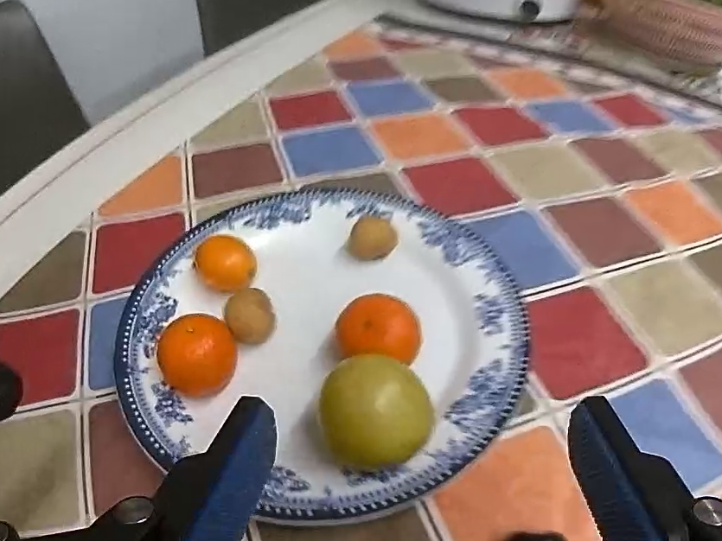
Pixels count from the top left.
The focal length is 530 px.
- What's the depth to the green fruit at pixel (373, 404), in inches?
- around 7.8 in
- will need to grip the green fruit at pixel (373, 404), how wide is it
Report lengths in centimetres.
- around 4.4 cm
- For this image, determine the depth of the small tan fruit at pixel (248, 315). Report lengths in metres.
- around 0.251 m
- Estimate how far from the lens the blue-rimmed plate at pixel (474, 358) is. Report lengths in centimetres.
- around 26.1 cm
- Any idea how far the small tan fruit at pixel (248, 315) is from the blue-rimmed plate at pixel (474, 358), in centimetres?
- around 11.3 cm
